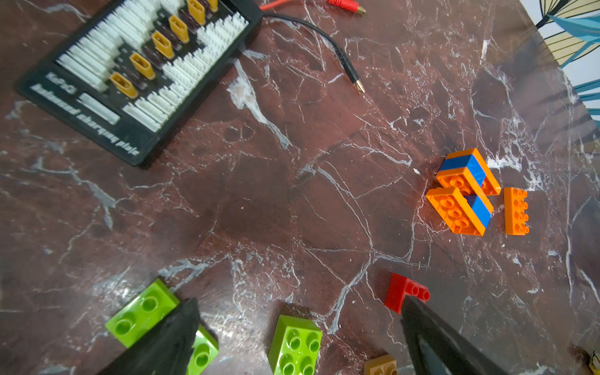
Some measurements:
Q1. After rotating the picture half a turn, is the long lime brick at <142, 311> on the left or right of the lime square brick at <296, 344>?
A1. right

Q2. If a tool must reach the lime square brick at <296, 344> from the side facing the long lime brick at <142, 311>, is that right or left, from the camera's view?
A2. left

